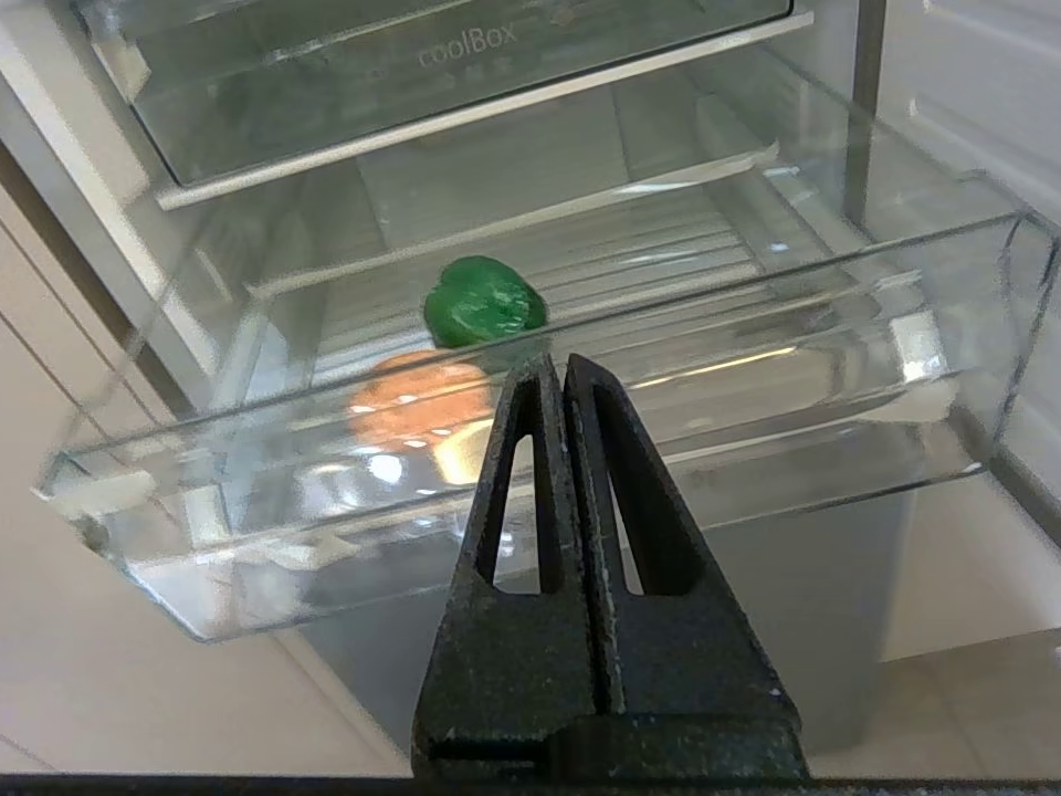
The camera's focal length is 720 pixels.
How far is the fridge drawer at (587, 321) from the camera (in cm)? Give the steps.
Actual size ≈ 45.8 cm
Edge pixels: (70, 435), (1043, 221)
Apparent size = √((1043 − 70)² + (435 − 221)²) = 996 px
Distance from the camera = focal length × actual size ÷ apparent size = 720 × 45.8 ÷ 996 = 33.1 cm
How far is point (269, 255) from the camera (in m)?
0.610
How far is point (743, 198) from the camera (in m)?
0.590
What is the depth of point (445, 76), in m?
0.498
